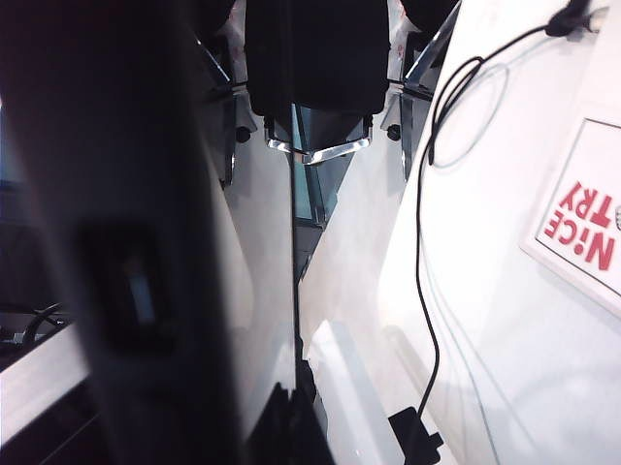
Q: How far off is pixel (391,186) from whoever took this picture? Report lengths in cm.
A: 198.1
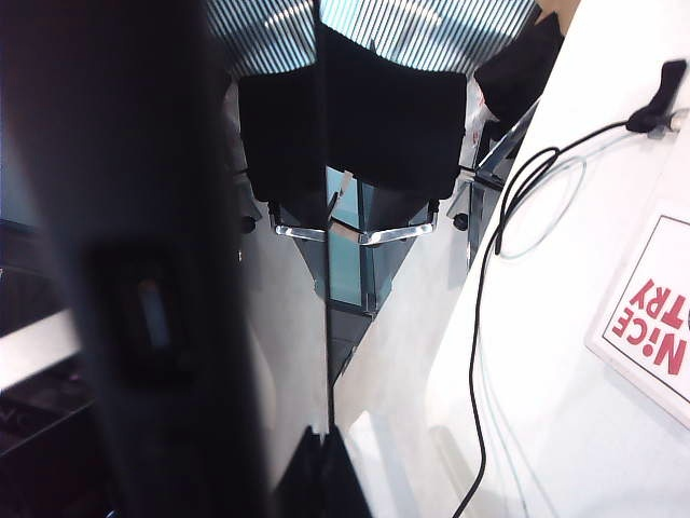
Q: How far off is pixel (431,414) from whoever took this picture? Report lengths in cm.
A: 51.4
